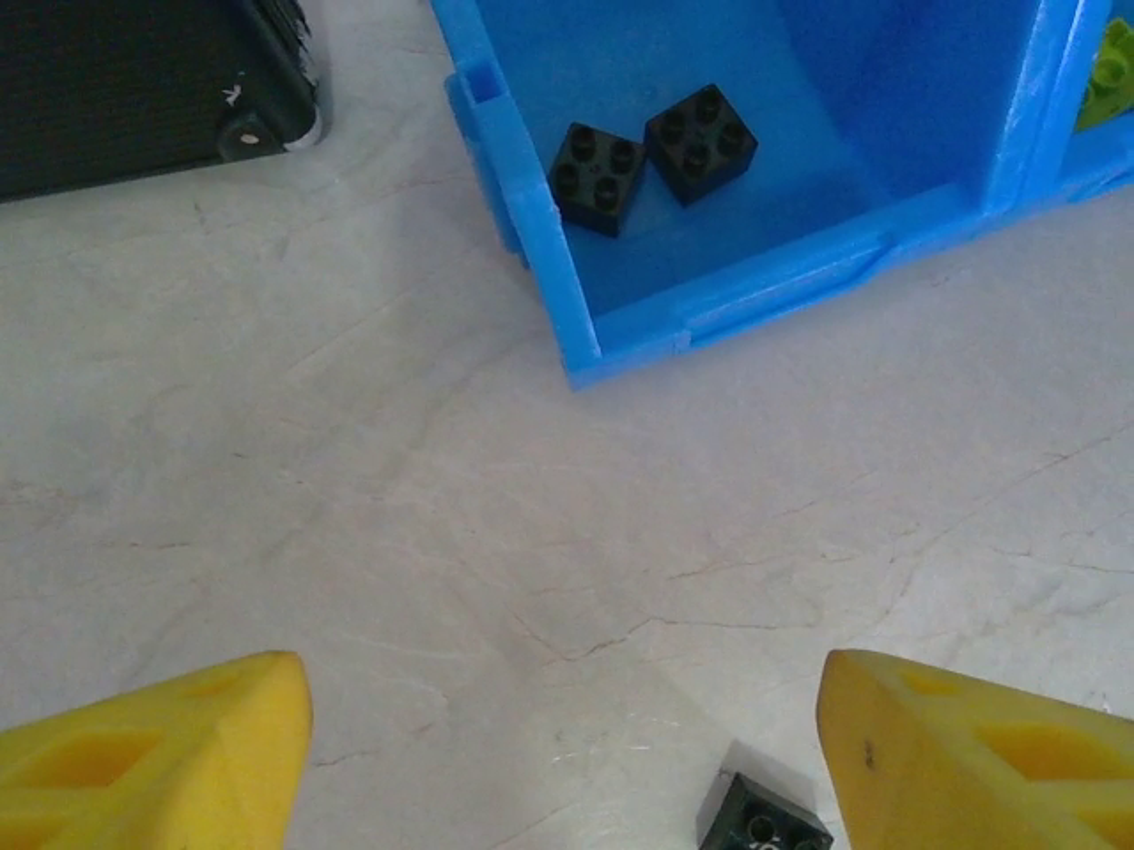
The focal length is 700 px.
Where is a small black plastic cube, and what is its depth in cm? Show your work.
Location: (699, 142)
Edge pixels: (660, 170), (741, 118)
Span in pixels = sqrt((741 - 660)**2 + (170 - 118)**2) = 96 px
Real span ~ 3.5 cm
Distance = focal length * real span / span in pixels = 700 * 3.5 / 96 = 25.5 cm
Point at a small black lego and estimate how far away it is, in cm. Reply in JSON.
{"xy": [753, 819], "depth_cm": 22.8}
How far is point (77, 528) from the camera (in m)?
0.277
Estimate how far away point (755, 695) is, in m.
0.253
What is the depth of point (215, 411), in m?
0.282
